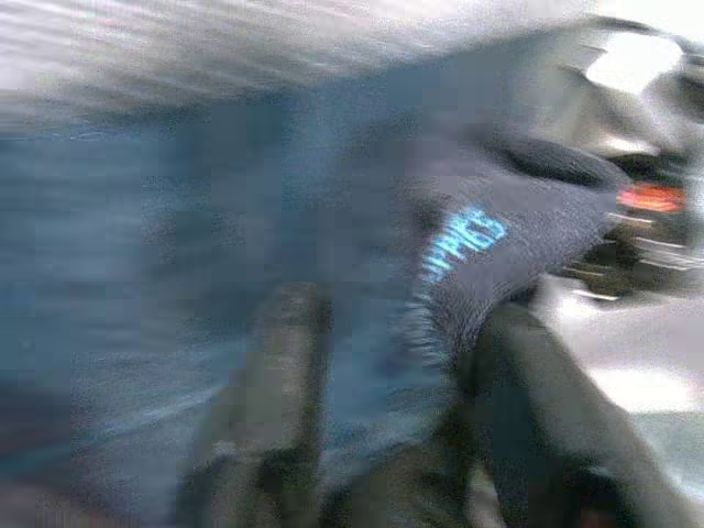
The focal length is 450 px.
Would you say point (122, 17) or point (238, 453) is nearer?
point (238, 453)

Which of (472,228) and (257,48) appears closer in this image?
(472,228)

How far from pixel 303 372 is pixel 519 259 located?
0.177 ft

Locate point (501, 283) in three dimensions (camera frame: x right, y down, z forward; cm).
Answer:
(2.9, 0.4, 9.2)

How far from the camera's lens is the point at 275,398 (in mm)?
61

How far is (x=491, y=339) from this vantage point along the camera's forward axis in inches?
3.12

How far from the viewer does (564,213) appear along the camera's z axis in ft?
0.340

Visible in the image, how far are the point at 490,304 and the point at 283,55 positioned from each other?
4.89 inches

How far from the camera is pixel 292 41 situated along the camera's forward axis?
16.0 centimetres

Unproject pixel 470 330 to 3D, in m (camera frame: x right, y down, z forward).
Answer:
(0.022, 0.013, 0.085)

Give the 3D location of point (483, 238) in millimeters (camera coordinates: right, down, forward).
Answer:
(28, -5, 98)

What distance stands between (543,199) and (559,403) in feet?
0.185

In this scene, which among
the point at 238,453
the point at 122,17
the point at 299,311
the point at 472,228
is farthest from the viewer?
the point at 122,17

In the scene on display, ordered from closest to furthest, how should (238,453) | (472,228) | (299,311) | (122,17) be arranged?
(238,453) → (299,311) → (472,228) → (122,17)

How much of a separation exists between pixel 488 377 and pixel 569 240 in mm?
41

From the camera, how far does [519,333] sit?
75mm

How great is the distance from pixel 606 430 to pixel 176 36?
151 millimetres

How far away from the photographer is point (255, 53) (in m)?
0.157

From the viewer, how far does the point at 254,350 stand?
2.69 inches

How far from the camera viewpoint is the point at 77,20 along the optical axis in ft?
0.406

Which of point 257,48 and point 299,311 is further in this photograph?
point 257,48

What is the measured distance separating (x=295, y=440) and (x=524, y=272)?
0.059m

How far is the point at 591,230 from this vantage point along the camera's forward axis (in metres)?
0.104
